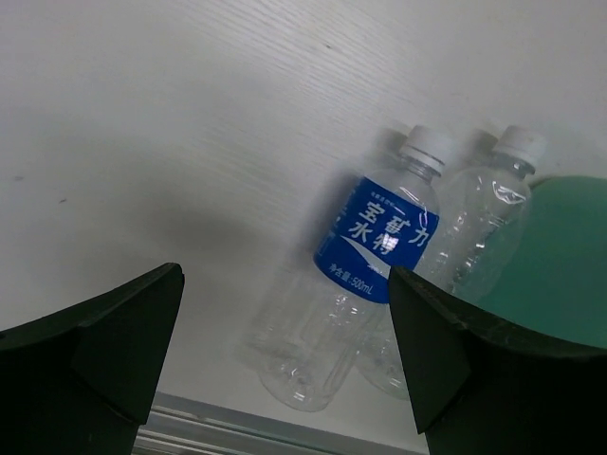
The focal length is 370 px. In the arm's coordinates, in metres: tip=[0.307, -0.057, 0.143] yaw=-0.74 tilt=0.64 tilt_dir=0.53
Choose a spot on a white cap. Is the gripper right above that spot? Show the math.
White cap: pixel (519, 142)
Spot straight below the gripper: (253, 208)
Gap right in the image ~ 0.169 m
Gap up in the image ~ 0.046 m
Image right, in the arm's axes = (cos(yaw), sin(yaw)) = (cos(-0.74), sin(-0.74)) = (0.738, -0.674)
Image up, in the arm's axes = (-sin(yaw), cos(yaw)) = (0.674, 0.738)
Move = gap right * image right + gap up * image up = 0.169 * (0.738, -0.674) + 0.046 * (0.674, 0.738) = (0.156, -0.080) m
New position = tip + move = (0.307, -0.057) + (0.156, -0.080) = (0.463, -0.137) m
Distance to move = sqrt(0.156**2 + (-0.080)**2) = 0.175 m
Lined up (within 0.02 m)? 0.175 >= 0.02, so no
